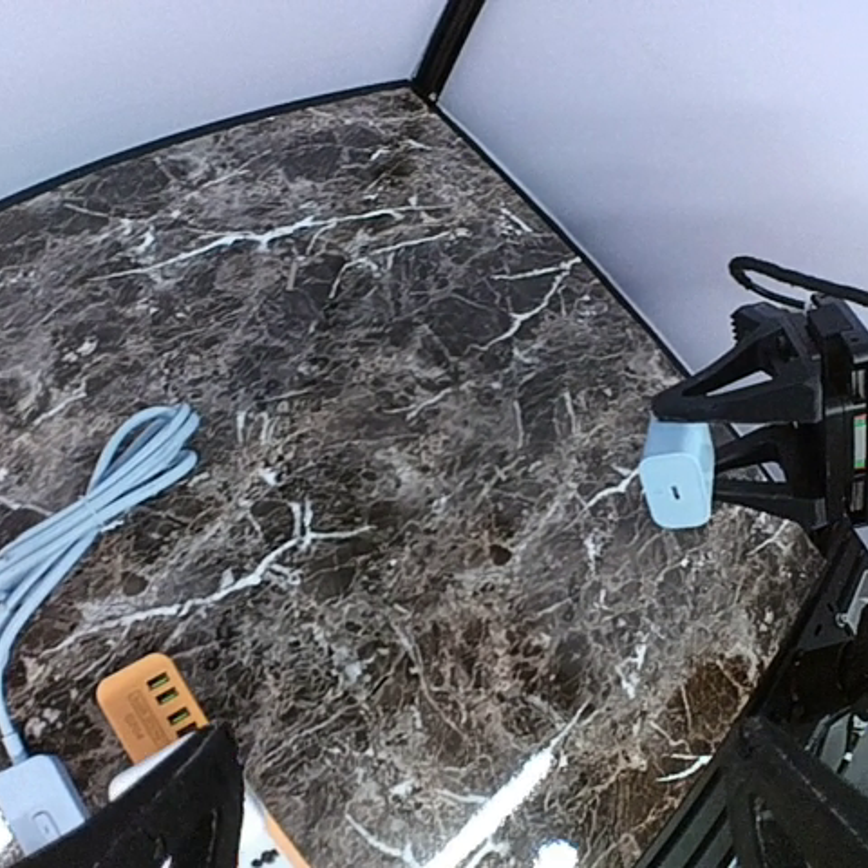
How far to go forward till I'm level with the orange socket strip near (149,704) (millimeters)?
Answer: 133
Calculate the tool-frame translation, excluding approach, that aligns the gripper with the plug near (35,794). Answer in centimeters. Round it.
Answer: 24 left, 18 down
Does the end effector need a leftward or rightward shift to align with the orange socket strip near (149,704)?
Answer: left
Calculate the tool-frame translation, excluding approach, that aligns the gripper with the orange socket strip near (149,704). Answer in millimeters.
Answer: 177 left, 157 down
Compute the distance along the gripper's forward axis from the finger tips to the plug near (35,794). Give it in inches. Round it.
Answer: 3
